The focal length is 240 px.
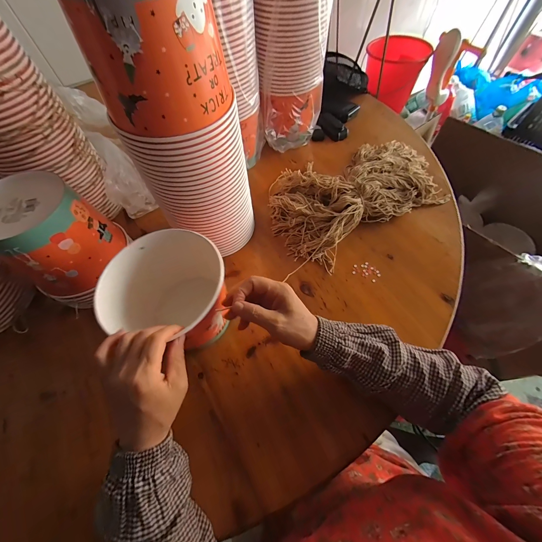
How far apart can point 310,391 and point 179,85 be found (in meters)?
0.414

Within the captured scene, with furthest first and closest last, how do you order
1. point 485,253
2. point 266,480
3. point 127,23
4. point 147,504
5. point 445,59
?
1. point 445,59
2. point 485,253
3. point 266,480
4. point 147,504
5. point 127,23

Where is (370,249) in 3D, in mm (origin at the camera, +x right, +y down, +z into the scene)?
(197, -43, 481)

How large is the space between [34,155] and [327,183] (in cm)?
51.5

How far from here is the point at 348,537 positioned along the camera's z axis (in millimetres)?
255

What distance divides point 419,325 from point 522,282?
1.123 ft

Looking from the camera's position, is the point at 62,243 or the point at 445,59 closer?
the point at 62,243

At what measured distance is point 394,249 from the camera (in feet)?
1.570

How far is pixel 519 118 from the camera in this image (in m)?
1.463

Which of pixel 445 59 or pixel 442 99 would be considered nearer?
pixel 445 59

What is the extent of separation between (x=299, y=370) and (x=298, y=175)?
0.374 meters

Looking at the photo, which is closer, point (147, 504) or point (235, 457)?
point (147, 504)

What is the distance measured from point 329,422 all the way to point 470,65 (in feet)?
9.333

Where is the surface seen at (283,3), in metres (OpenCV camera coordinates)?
(0.021, -0.452, 0.410)

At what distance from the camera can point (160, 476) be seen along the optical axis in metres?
0.242

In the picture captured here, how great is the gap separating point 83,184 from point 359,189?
0.546 metres

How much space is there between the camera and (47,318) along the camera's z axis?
446 mm

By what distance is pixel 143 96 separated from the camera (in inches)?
9.55

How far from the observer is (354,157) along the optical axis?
0.617 meters

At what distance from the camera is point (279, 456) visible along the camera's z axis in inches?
12.77

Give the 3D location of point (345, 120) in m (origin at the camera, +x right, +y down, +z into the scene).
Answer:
(0.212, -0.427, 0.691)

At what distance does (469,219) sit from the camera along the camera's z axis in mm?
880

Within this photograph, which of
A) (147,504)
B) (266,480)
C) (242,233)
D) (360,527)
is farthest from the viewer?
(242,233)
